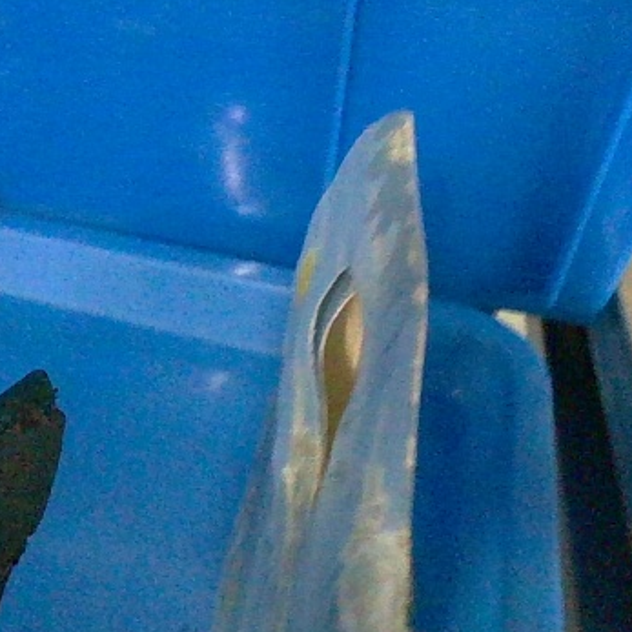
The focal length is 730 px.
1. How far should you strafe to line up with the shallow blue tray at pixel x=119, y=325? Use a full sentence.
To line the gripper up with the shallow blue tray at pixel x=119, y=325, it needs to move 8.8 centimetres to the left.
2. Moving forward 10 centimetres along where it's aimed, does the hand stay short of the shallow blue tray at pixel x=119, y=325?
yes
